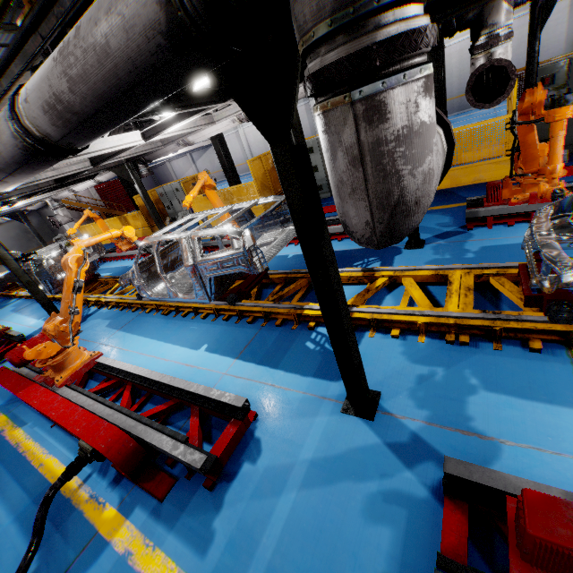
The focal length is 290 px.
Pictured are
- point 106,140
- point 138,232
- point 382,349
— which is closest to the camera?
point 382,349

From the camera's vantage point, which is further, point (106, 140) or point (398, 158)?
point (106, 140)

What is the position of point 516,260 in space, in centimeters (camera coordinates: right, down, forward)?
(361, -40, 450)

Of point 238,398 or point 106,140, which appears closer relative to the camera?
point 238,398

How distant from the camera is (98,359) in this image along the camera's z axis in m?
5.19

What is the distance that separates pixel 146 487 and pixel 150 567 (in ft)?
2.58

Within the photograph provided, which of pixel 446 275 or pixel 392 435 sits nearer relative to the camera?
pixel 392 435

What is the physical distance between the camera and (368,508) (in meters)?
2.38

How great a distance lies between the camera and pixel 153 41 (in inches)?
52.9

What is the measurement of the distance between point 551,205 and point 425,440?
3.36 m

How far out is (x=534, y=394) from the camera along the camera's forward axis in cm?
274

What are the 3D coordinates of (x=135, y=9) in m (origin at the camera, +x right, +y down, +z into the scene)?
(-0.67, -1.24, 1.28)

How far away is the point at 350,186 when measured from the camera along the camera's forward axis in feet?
4.21

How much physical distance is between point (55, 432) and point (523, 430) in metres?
6.06

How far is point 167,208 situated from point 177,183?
1958 mm

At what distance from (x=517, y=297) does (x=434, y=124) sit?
11.3 ft

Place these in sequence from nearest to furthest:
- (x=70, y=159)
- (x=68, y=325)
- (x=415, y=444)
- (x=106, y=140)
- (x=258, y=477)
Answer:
(x=415, y=444)
(x=258, y=477)
(x=70, y=159)
(x=106, y=140)
(x=68, y=325)

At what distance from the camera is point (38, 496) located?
11.6 feet

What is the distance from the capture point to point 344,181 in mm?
1294

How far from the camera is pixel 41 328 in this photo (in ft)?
28.8

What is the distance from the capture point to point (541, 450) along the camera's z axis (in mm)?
2352

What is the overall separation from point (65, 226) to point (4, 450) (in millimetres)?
19710

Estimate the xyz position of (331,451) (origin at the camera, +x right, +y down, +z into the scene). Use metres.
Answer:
(0.45, 1.66, 2.88)
